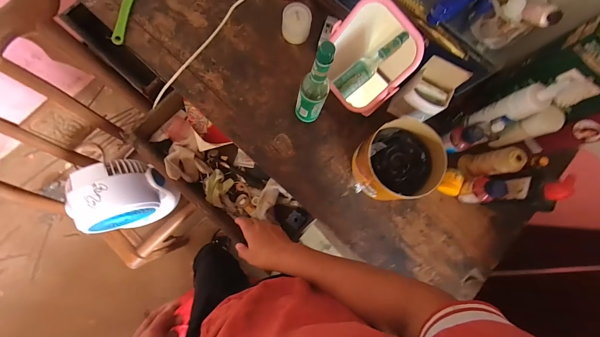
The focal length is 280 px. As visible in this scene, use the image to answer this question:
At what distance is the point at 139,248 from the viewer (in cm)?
88.2

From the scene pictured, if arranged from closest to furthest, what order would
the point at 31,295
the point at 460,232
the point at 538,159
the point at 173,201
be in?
the point at 538,159, the point at 460,232, the point at 173,201, the point at 31,295

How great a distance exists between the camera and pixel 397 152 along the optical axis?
525 millimetres

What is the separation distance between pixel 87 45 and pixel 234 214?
1.632ft

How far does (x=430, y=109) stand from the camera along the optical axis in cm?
50.2

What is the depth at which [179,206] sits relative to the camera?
0.891m

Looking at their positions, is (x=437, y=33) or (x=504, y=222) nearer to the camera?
(x=437, y=33)

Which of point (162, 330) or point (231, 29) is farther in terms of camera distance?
point (231, 29)

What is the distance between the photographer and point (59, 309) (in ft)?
4.365

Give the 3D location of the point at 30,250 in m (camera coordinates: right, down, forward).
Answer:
(-1.261, 0.381, 1.294)

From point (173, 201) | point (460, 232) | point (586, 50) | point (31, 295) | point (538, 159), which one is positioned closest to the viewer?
point (586, 50)

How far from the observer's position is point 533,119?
481mm

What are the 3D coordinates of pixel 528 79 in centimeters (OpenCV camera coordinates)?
(39.7, -15.4, 48.2)

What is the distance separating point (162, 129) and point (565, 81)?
75.9cm

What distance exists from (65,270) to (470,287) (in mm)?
1647

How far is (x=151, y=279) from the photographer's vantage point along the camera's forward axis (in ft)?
4.444

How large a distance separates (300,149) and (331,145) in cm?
6.6

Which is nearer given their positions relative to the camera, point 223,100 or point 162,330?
point 162,330

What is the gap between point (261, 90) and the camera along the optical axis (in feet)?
1.930

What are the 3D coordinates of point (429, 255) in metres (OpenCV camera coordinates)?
(0.263, 0.177, 0.561)

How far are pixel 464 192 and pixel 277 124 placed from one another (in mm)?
394

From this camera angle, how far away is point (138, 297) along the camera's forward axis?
4.434ft

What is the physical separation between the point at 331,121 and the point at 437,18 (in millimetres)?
249
